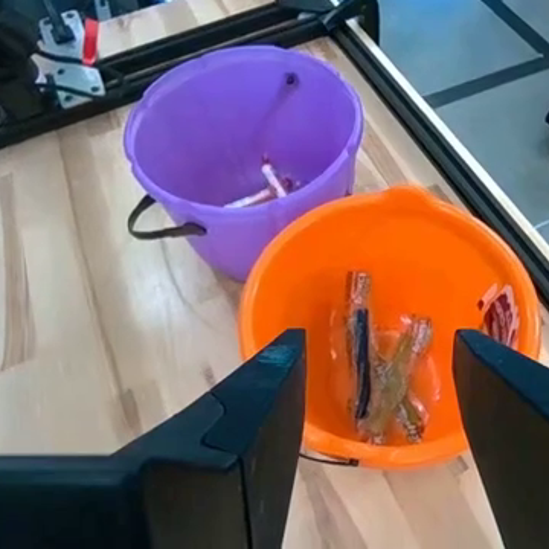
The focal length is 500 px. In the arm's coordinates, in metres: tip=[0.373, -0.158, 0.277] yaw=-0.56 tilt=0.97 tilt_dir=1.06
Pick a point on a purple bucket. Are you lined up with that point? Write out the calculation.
Purple bucket: pixel (244, 145)
Spot straight below the gripper: (390, 529)
Offset right in the picture ≈ -0.123 m
Offset up in the picture ≈ 0.319 m
Picture right, in the arm's axes = (cos(yaw), sin(yaw)) = (cos(-0.56), sin(-0.56)) = (0.847, -0.531)
Picture up, in the arm's axes = (-sin(yaw), cos(yaw)) = (0.531, 0.847)
Move = offset right × picture right + offset up × picture up = -0.123 × (0.847, -0.531) + 0.319 × (0.531, 0.847) = (0.065, 0.336) m
Target = tip + move = (0.373, -0.158) + (0.065, 0.336) = (0.438, 0.178) m
Length of the move = √(0.065² + 0.336²) = 0.342 m
Lined up (within 0.02 m)? 0.342 ≥ 0.02, so no
